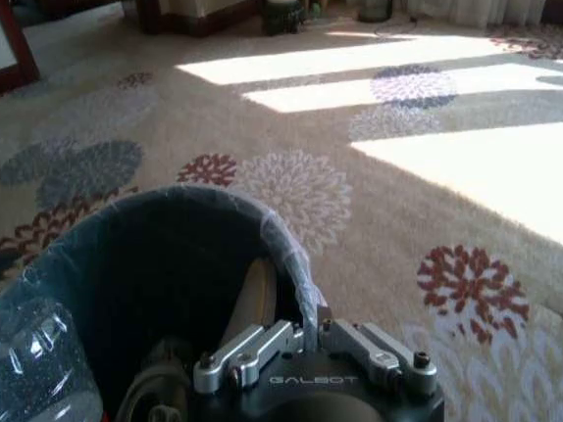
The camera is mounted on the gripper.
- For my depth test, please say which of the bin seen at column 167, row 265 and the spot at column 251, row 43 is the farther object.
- the spot at column 251, row 43
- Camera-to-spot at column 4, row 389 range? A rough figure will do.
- around 0.2 m
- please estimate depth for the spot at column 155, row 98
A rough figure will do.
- around 1.6 m
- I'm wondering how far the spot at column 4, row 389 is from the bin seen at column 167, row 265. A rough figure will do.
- around 0.1 m
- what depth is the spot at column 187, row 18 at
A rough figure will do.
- around 2.3 m
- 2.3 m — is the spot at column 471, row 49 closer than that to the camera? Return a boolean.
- true
